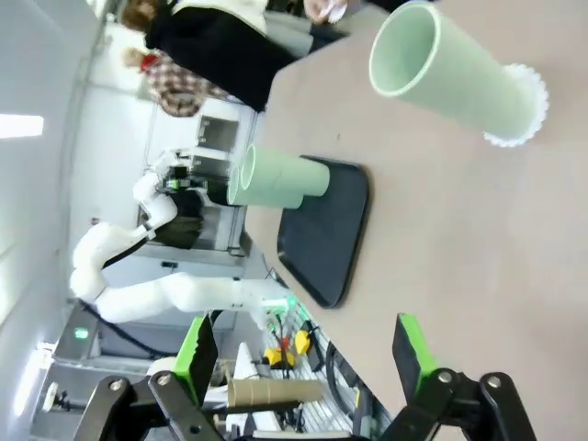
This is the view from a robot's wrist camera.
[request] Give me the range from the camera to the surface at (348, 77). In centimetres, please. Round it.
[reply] 62
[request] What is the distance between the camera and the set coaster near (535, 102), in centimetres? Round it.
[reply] 26
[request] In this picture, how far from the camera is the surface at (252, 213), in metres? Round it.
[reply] 1.15
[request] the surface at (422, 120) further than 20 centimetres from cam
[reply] yes
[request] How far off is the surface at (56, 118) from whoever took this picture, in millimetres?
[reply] 2903
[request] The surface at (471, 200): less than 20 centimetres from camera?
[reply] no
